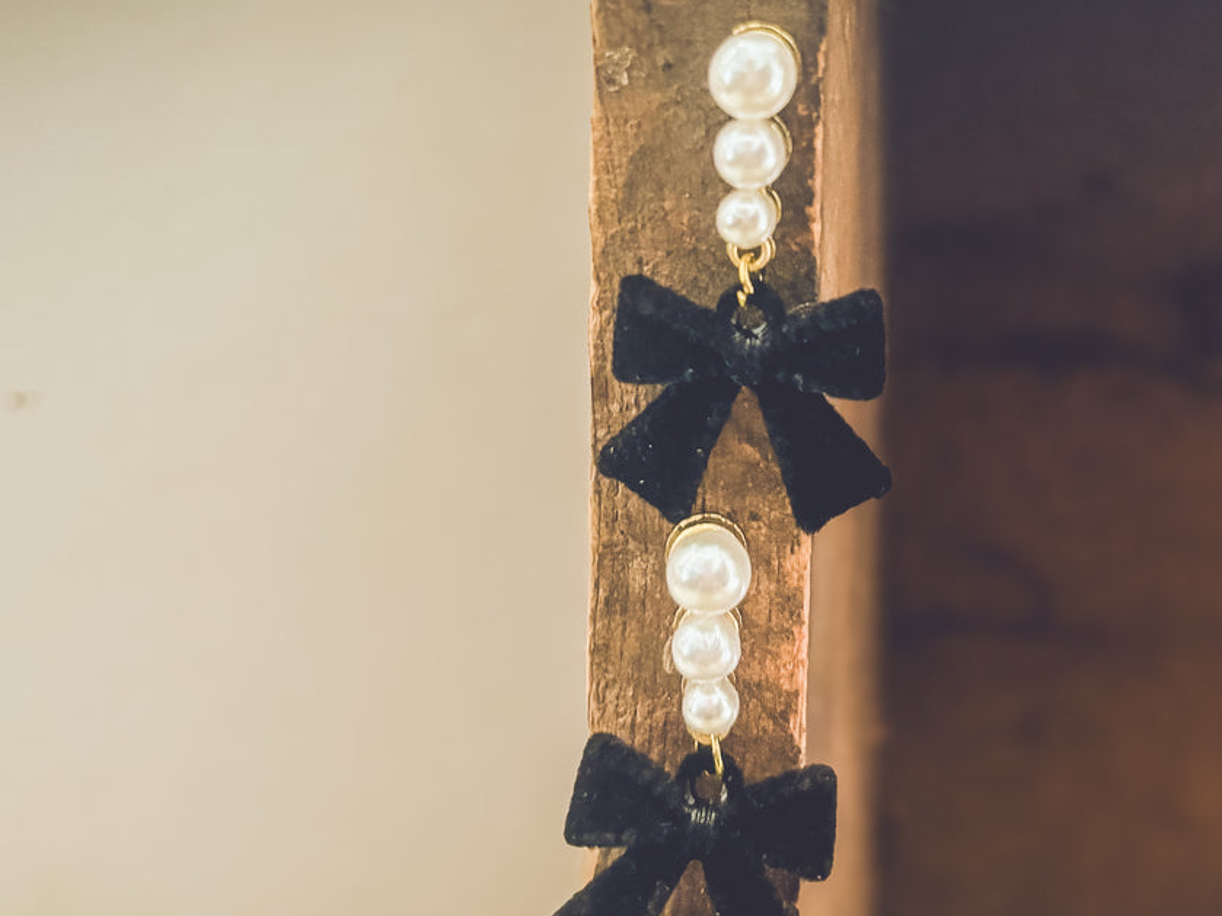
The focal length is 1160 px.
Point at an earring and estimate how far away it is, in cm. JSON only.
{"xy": [696, 816], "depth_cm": 11.7}
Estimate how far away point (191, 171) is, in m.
0.161
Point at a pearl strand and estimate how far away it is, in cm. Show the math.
Location: (753, 128)
Edges: (744, 249), (759, 24)
Apparent span = √((759 − 744)² + (249 − 24)²) = 225 px
Real span ≈ 2.1 cm
Distance from the camera = focal length × real span ÷ apparent span = 1160 × 2.1 ÷ 225 = 10.8 cm
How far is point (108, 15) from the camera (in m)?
0.159
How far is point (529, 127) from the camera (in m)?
0.161
